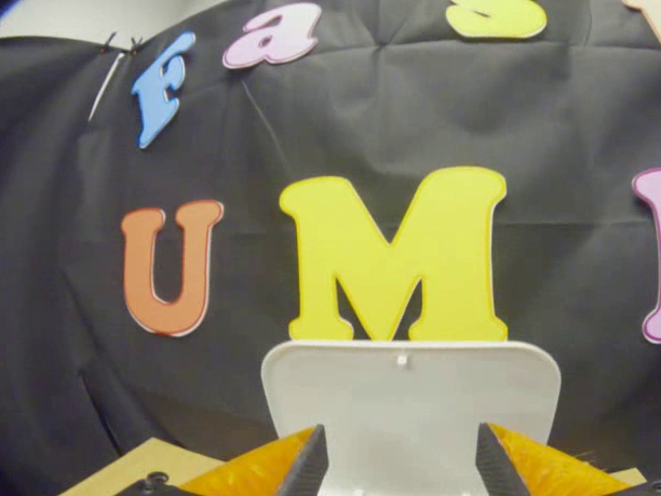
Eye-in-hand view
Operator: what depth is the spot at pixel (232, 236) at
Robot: 24.1 in
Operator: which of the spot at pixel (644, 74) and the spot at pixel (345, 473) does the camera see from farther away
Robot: the spot at pixel (644, 74)
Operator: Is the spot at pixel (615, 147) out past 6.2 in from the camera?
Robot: yes
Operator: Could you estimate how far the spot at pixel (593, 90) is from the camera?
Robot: 14.8 in
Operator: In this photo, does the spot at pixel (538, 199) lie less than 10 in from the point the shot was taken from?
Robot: no
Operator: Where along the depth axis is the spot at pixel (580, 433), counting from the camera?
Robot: 14.2 in
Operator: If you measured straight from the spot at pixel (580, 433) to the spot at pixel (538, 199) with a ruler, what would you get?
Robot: 17.0 in
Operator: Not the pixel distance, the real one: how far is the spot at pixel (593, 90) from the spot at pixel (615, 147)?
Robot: 4.8 in
